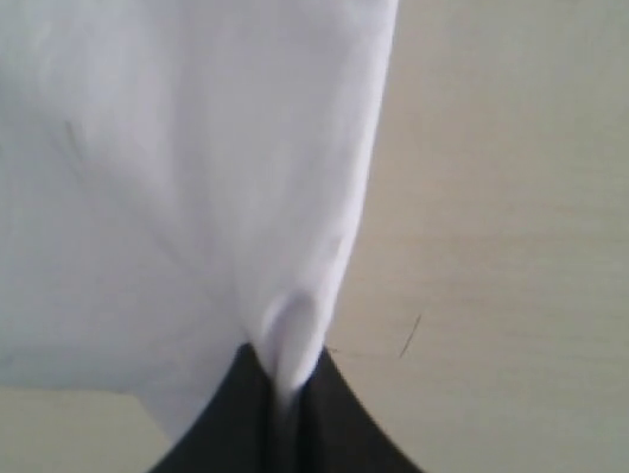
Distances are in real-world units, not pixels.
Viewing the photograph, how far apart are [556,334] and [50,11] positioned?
0.564ft

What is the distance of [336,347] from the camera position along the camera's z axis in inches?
7.20

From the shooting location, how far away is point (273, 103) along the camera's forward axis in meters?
0.171

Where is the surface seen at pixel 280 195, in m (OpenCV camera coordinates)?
(-0.010, -0.012, 0.172)

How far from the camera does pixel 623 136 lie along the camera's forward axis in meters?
0.159

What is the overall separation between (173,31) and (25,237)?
0.263 feet

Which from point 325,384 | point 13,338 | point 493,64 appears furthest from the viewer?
point 13,338

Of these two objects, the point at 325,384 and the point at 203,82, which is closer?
the point at 325,384

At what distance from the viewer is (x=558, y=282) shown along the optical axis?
0.550 feet

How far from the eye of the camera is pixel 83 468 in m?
0.208

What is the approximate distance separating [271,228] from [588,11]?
102 mm

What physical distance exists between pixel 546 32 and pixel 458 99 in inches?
1.07

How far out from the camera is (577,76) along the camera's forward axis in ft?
0.521

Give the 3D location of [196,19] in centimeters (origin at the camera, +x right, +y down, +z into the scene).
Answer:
(-3.4, -6.3, 16.8)

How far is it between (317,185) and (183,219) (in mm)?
42

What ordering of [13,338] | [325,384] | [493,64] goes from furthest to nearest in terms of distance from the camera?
[13,338], [493,64], [325,384]

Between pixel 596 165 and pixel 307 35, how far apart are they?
0.283ft

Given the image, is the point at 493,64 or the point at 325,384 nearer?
the point at 325,384

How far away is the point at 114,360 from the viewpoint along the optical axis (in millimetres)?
190

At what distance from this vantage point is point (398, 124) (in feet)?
0.555

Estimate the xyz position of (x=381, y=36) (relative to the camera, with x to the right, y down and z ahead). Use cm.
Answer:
(1.9, -5.6, 16.5)

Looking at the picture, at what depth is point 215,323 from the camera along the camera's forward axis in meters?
0.180
